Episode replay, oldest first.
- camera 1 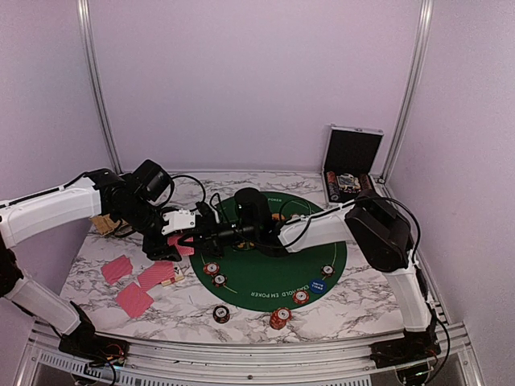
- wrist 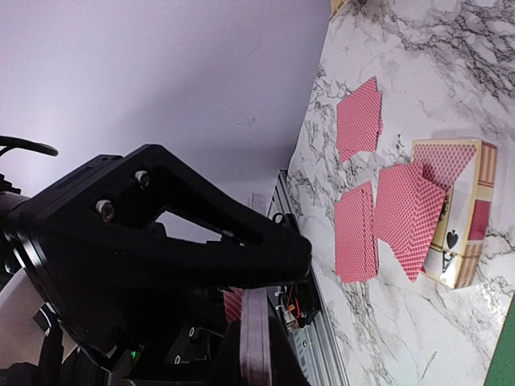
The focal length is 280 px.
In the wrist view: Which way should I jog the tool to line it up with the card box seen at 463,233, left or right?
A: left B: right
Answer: B: right
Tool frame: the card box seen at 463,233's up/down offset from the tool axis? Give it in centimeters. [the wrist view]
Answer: 0.9 cm up
